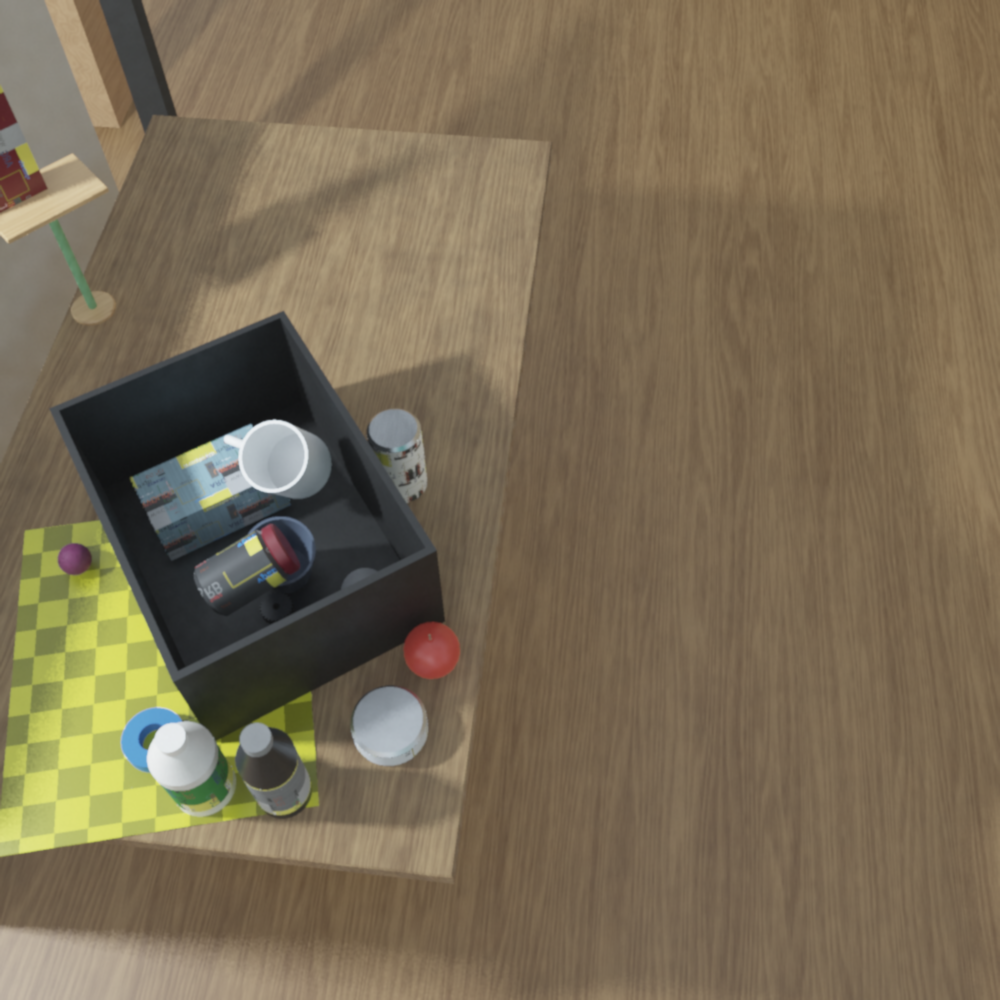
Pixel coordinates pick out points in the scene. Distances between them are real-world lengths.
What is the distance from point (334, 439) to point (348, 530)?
0.118 meters

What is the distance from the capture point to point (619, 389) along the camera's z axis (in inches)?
89.72

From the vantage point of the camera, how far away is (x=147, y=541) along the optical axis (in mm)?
1387

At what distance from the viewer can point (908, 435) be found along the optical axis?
2207mm

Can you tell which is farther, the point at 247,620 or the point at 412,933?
the point at 412,933

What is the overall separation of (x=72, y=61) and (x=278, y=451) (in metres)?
1.735

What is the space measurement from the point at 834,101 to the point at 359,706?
7.231 ft

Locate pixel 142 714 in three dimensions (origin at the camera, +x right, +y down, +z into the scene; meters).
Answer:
(-0.403, 0.242, 1.245)

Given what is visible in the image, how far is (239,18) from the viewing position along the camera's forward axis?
2984mm

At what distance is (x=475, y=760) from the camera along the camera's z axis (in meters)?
1.854

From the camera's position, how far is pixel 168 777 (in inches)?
43.81

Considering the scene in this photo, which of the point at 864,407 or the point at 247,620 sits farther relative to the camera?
the point at 864,407

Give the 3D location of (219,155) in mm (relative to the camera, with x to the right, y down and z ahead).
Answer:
(-454, -557, 1786)

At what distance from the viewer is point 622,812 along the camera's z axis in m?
1.804

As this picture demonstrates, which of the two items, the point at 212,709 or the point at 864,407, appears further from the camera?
the point at 864,407

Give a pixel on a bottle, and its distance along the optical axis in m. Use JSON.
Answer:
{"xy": [191, 768], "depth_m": 1.114}

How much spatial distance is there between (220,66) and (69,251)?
1586 mm

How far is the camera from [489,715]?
1.897 metres
